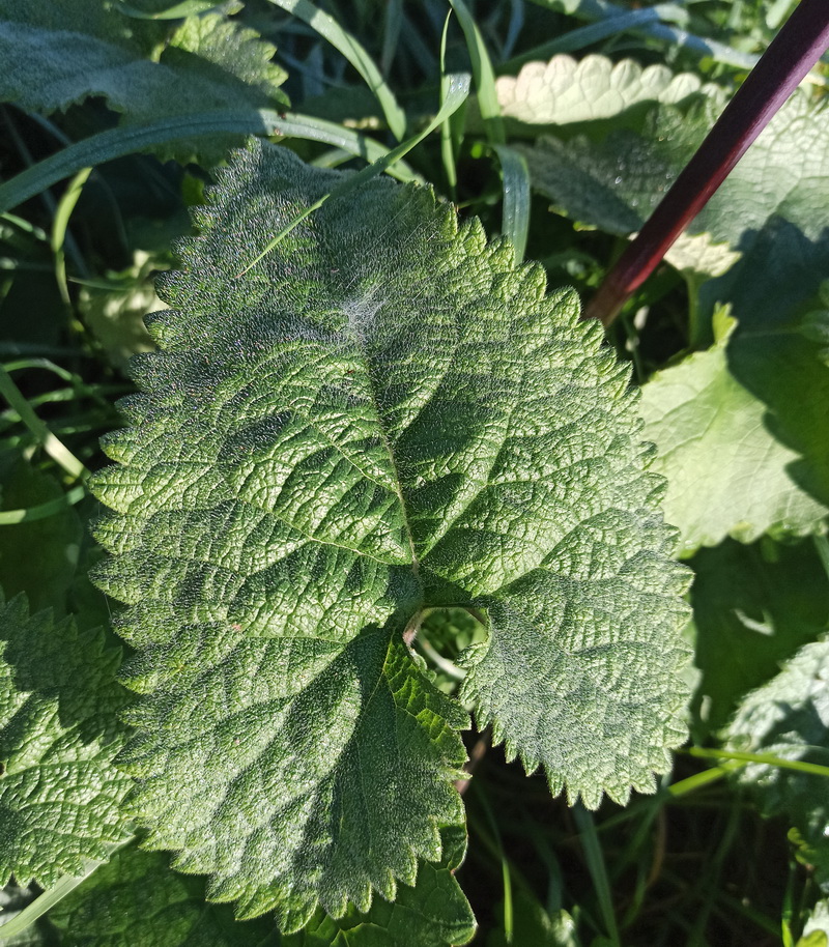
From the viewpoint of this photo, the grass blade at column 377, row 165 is 29.6 cm away.
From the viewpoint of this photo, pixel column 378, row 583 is 26.9 cm away.
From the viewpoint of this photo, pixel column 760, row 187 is 34.0 cm away.
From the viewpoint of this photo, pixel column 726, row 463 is 33.1 cm away.
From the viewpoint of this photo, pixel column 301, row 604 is 26.4 cm away.
